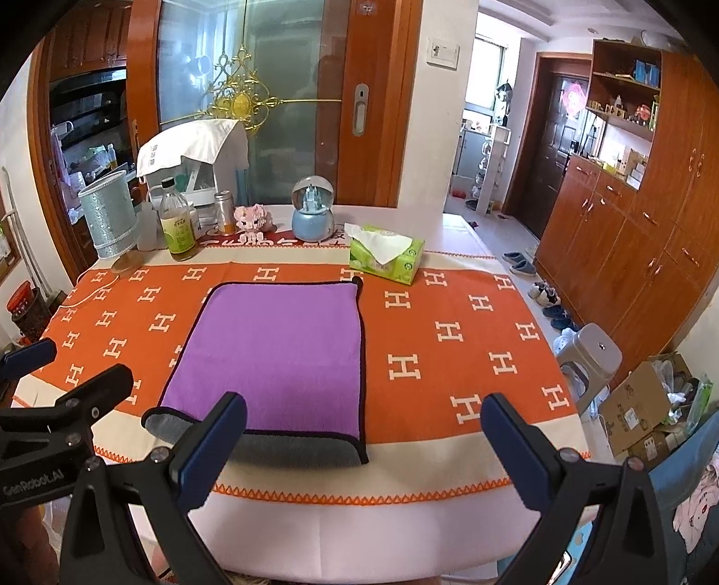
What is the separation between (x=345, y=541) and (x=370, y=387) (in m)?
0.21

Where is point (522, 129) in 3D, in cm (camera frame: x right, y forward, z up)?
(180.8, 238.9, 187.7)

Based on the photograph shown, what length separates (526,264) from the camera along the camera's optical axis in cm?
207.4

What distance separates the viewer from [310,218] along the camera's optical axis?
626 mm

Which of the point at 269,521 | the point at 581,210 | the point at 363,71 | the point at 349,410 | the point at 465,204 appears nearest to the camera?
the point at 269,521

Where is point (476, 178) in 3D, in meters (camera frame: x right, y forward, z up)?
(1.372, 2.933, 1.372)

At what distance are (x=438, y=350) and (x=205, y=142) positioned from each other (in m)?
0.71

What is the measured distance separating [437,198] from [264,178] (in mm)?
573

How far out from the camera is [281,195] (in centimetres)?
90.0

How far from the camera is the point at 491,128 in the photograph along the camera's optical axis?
2599mm

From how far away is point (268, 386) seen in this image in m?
0.36

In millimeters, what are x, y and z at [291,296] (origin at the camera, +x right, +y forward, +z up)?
(-124, 501, -7)

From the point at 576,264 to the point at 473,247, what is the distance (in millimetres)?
1532

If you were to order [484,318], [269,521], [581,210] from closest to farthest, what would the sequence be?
[269,521] < [484,318] < [581,210]

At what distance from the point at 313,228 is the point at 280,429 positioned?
0.46 metres

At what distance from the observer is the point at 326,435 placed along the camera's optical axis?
29.9 cm

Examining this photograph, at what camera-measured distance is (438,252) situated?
666 mm

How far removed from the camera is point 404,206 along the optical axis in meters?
0.88

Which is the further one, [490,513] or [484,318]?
[484,318]

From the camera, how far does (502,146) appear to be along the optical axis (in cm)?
248.0

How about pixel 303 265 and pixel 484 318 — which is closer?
pixel 484 318

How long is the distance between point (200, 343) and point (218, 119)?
61.1 cm

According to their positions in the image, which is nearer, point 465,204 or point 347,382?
point 347,382
